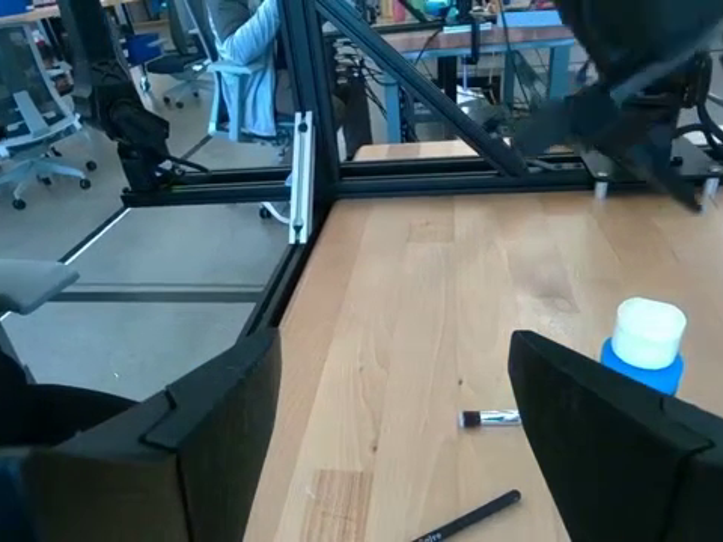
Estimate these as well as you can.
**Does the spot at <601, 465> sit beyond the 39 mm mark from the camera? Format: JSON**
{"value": true}

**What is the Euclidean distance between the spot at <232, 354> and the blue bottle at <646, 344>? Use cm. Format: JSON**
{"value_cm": 19.6}

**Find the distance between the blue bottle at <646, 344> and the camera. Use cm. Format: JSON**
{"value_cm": 21.5}

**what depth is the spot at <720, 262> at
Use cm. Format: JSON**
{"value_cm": 40.6}

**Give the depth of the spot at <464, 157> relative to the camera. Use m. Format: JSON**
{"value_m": 0.596}

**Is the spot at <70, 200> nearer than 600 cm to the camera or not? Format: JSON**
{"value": true}

